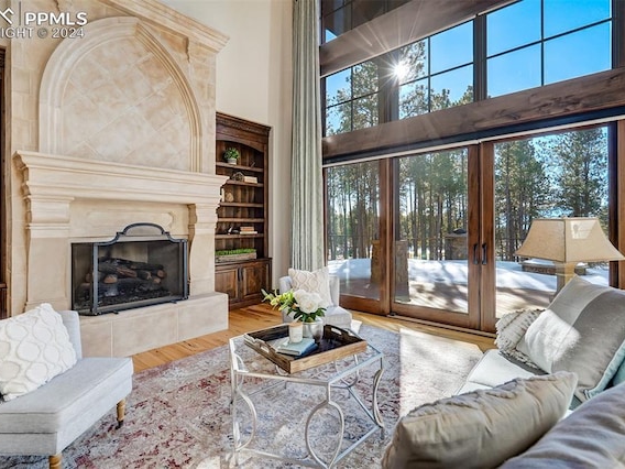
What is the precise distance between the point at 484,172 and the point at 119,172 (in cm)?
388

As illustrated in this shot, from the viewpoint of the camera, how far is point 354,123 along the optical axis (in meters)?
4.96

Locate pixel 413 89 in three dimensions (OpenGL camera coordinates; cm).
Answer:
(129, 186, -439)

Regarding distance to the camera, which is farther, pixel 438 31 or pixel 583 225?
pixel 438 31

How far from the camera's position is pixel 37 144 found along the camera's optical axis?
116 inches

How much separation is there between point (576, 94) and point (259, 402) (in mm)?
3836

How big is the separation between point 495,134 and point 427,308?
2163mm

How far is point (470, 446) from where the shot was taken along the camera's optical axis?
0.71 metres

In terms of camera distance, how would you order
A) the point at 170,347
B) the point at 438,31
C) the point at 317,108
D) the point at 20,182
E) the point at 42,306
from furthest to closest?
the point at 317,108 → the point at 438,31 → the point at 170,347 → the point at 20,182 → the point at 42,306

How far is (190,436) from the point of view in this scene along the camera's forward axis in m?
1.99

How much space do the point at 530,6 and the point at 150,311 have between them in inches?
199

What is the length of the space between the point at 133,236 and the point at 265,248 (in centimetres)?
230

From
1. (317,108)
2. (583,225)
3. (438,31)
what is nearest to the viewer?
(583,225)

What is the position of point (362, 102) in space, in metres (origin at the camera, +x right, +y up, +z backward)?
(0.71, 1.89, -4.88)

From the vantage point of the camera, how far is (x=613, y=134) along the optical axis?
10.3ft

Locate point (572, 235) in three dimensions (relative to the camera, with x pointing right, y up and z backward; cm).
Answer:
(179, 0, -239)

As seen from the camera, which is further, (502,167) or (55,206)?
(502,167)

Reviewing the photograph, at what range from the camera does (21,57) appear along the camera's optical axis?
291 cm

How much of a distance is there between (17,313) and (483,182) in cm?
478

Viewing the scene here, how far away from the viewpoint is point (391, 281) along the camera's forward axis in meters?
4.64

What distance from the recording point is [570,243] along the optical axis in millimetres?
2378

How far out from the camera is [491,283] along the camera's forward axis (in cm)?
385

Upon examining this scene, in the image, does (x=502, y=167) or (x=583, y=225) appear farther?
(x=502, y=167)
